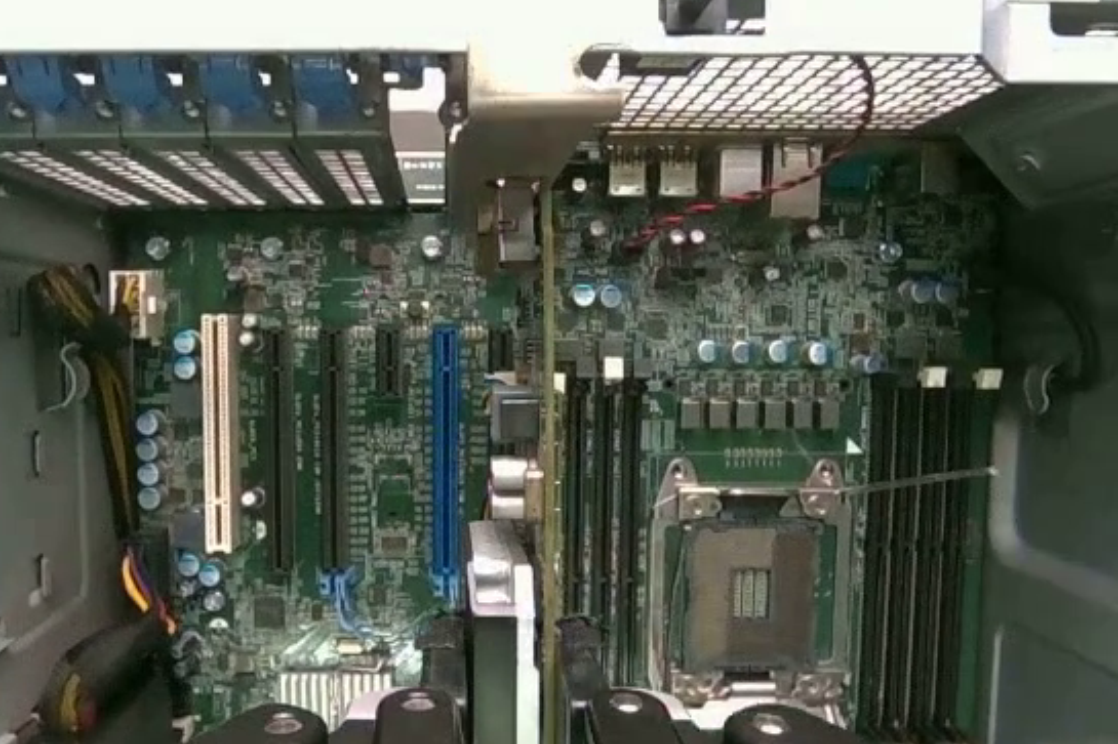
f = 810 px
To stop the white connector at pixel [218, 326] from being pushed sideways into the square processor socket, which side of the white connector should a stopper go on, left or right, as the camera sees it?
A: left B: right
B: right
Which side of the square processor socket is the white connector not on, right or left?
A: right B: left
A: right
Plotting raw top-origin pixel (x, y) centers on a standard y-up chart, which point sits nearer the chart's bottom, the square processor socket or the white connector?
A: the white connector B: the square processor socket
A: the white connector
